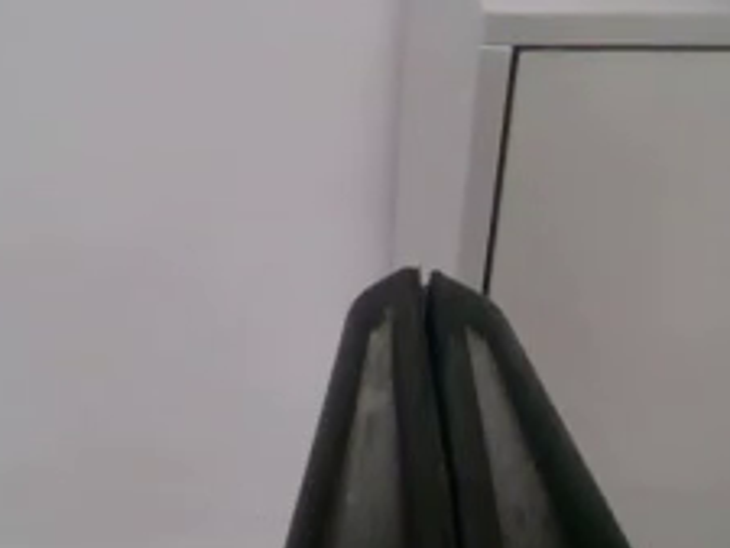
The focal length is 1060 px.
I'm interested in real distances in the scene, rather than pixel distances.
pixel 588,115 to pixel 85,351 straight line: 0.481 meters
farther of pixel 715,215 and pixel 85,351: Pixel 85,351
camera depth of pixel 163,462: 0.765 meters
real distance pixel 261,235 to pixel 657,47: 0.388 meters
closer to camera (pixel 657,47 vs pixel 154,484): Pixel 657,47
